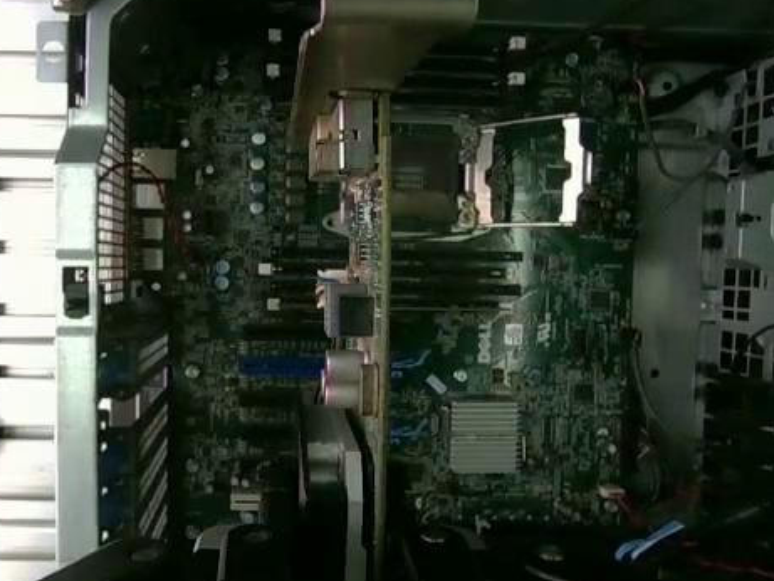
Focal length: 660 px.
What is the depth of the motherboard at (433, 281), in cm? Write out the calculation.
Actual size ≈ 28.4 cm
Edges: (170, 290), (630, 275)
Size in the image = √((630 - 170)² + (290 - 275)²) = 460 px
Distance = focal length · actual size / size in the image = 660 · 28.4 / 460 = 40.7 cm
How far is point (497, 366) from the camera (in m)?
0.409
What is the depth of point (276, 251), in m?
0.389
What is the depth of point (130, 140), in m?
0.371
